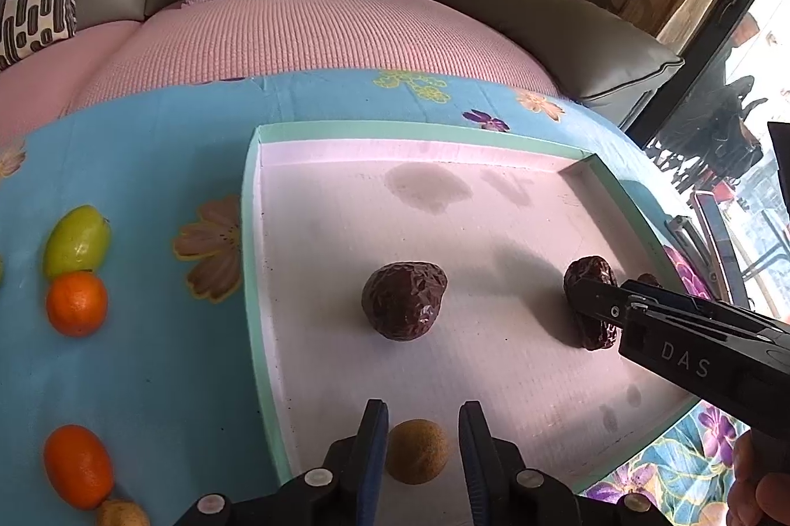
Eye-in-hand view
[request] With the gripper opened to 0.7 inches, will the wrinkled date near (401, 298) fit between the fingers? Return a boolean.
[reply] False
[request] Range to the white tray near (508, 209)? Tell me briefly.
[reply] I'd estimate 9.4 inches.
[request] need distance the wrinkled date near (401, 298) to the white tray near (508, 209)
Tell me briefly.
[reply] Somewhere around 5.3 inches.
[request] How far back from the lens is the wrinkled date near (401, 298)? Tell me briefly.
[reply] That's 5.8 inches.
